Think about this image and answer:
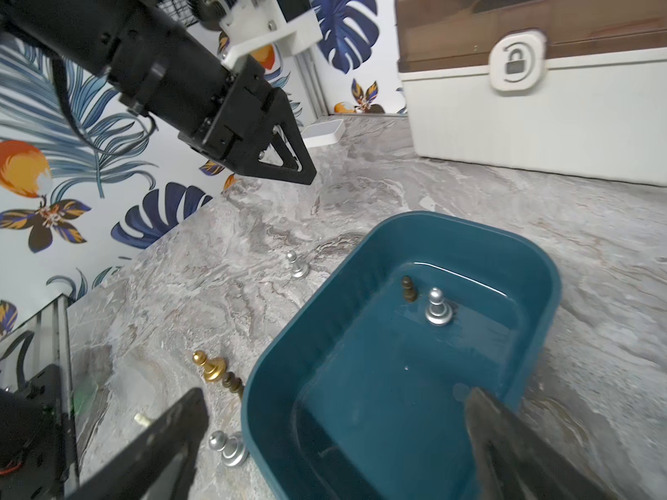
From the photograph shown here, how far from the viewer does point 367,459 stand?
0.22 metres

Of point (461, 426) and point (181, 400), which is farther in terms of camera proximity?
point (461, 426)

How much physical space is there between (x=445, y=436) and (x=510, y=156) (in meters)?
0.33

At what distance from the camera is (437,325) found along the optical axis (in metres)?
0.27

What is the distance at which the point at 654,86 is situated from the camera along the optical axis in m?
0.24

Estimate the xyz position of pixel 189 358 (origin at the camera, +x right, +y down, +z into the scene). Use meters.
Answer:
(-0.177, 0.124, 0.349)

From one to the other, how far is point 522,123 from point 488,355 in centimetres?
26.4

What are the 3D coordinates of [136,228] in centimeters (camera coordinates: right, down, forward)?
(-43.9, -4.5, 63.1)

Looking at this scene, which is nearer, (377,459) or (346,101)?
(377,459)

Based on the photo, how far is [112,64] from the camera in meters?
0.17

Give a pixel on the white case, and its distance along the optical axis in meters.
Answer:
(557, 121), 0.306 meters

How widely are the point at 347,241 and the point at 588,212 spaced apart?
279 mm

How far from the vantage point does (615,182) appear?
312 millimetres

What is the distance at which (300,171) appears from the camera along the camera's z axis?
25.9 cm

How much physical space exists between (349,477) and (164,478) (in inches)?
7.19

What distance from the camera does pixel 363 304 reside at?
0.30 m

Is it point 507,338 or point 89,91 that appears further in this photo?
point 89,91

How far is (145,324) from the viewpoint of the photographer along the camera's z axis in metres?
0.42
